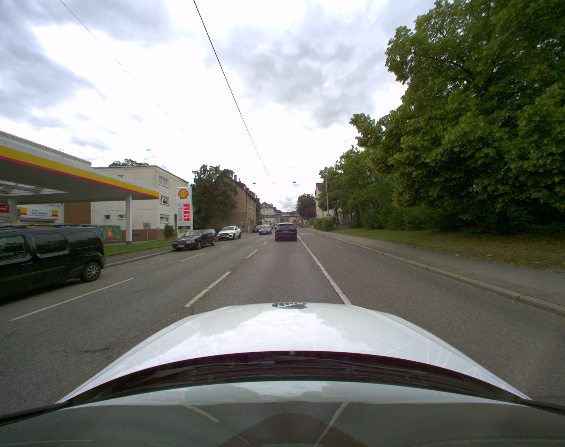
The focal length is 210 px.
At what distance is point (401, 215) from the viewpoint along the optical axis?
1776cm

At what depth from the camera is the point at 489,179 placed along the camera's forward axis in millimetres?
7153

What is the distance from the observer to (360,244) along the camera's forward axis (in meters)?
13.2

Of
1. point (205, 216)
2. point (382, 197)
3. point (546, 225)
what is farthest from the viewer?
point (205, 216)

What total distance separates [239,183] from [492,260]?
172 feet

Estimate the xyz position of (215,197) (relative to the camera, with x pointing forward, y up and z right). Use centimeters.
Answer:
(4908, 571, -1650)

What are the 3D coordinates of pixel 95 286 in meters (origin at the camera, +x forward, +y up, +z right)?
(6.20, -1.86, -5.60)

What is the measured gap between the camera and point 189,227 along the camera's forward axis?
79.1 ft

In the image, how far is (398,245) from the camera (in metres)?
11.4

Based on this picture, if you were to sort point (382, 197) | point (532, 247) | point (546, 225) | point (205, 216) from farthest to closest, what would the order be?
point (205, 216), point (382, 197), point (546, 225), point (532, 247)

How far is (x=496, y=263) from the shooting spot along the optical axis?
606cm

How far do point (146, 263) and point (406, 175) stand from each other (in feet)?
41.3

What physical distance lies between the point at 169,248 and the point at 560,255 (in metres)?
20.1

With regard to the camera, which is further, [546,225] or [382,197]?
[382,197]

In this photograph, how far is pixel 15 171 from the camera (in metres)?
11.4

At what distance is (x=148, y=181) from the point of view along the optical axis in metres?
28.8

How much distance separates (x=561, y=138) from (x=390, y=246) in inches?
270

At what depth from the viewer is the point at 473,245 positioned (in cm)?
845

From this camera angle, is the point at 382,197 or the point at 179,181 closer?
the point at 382,197

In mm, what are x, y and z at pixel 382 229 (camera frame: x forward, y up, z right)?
(20947, -757, 9462)

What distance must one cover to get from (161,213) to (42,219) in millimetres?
13430

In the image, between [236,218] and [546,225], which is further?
[236,218]

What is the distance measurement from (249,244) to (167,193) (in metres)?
22.4
